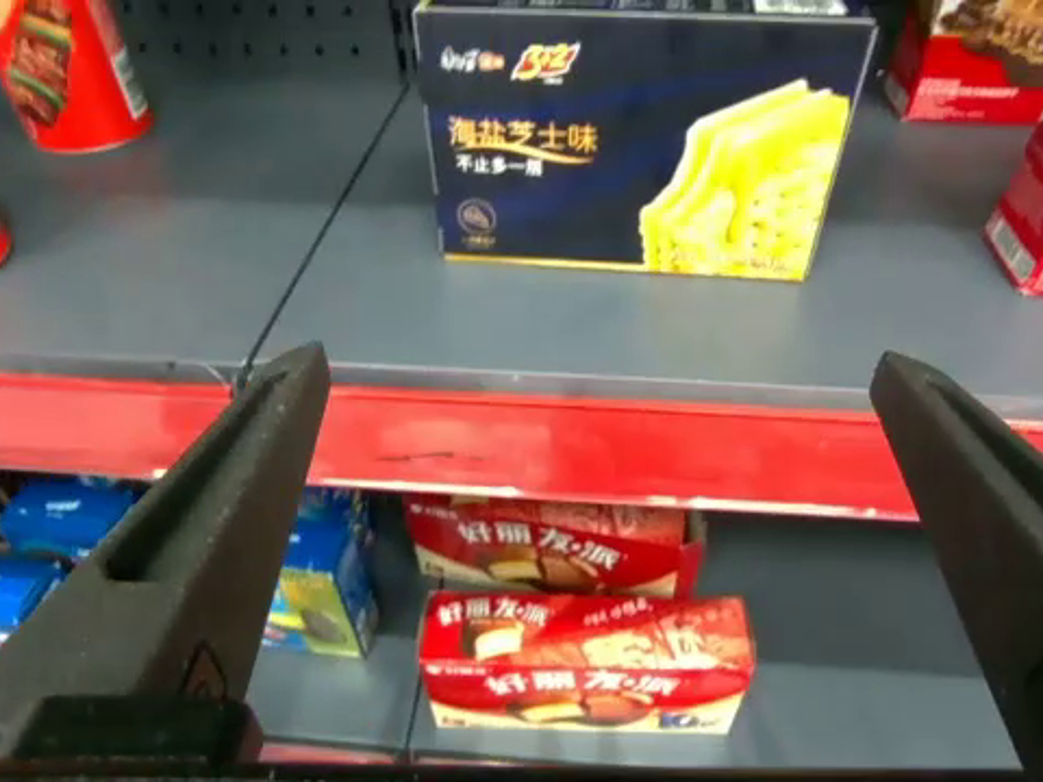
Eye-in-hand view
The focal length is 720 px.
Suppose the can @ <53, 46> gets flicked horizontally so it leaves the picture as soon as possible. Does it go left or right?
left
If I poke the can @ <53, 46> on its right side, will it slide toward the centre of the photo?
no
